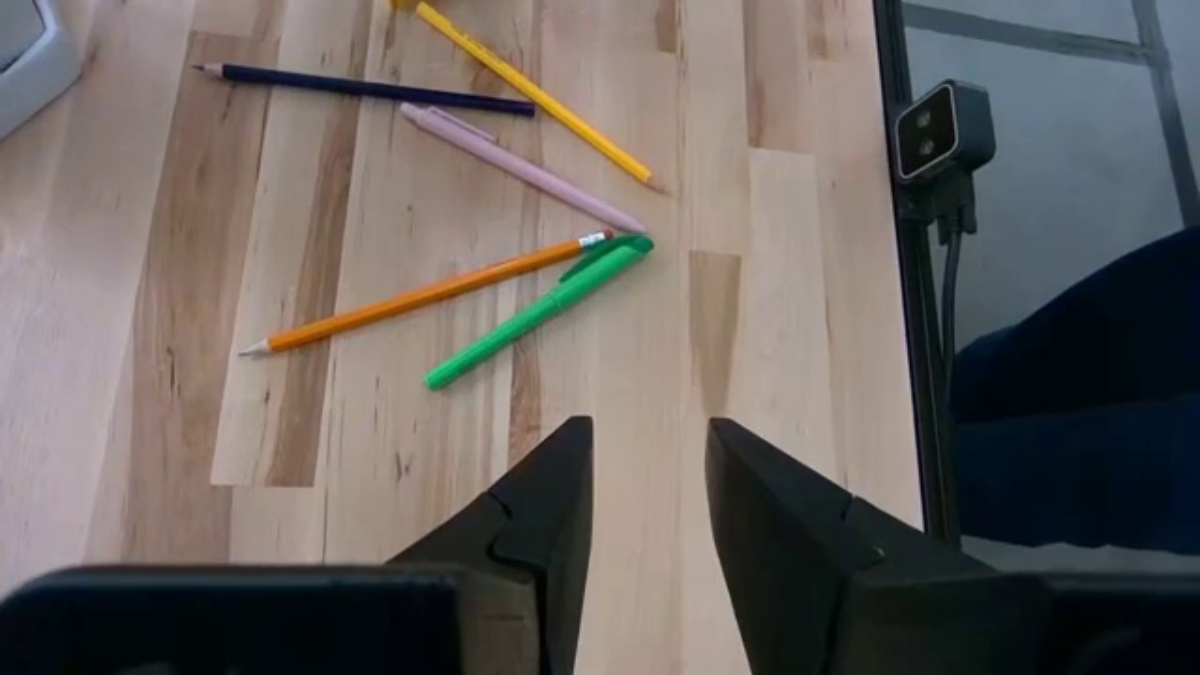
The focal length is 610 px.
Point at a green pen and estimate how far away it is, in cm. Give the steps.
Position in the image: (610, 259)
Edges: (426, 385), (642, 236)
Apparent size = sqrt((642 - 426)**2 + (385 - 236)**2) = 262 px
Actual size ~ 13.7 cm
Distance = focal length * actual size / apparent size = 610 * 13.7 / 262 = 31.9 cm
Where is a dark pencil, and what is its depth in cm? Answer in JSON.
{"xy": [239, 74], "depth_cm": 31.3}
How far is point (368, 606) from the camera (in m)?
0.04
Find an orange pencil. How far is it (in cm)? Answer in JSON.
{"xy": [293, 338], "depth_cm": 29.0}
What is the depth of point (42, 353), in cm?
27.3
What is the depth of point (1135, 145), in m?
1.63
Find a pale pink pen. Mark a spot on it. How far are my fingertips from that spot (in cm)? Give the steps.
Where the fingertips would meet: pixel (660, 449), depth ~ 11.0 cm
Pale pink pen: pixel (439, 122), depth ~ 32.7 cm
Ahead = object depth - fingertip depth = 32.7 - 11.0 = 21.7 cm
Right of the fingertips ~ -9.9 cm
Down from the fingertips ~ -13.8 cm
Distance = sqrt(ahead**2 + right**2 + down**2) = sqrt(21.7**2 + (-9.9)**2 + (-13.8)**2) = 27.6 cm
